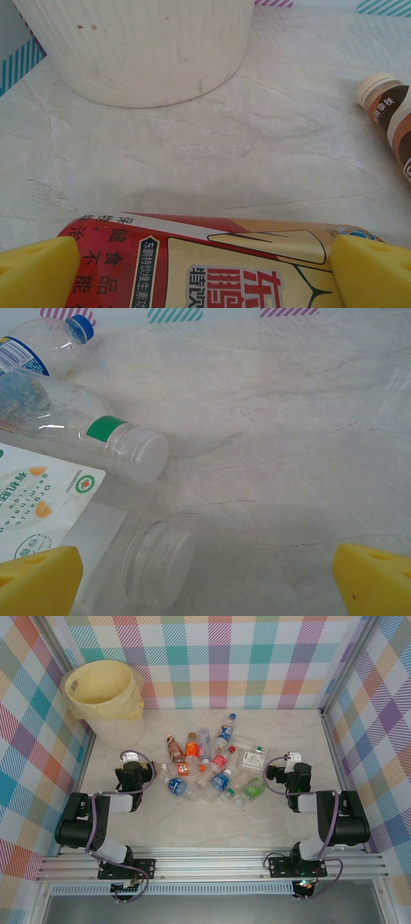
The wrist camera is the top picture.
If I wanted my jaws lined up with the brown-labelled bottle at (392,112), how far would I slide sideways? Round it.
Right by 0.15 m

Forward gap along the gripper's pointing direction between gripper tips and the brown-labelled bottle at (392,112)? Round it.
0.12 m

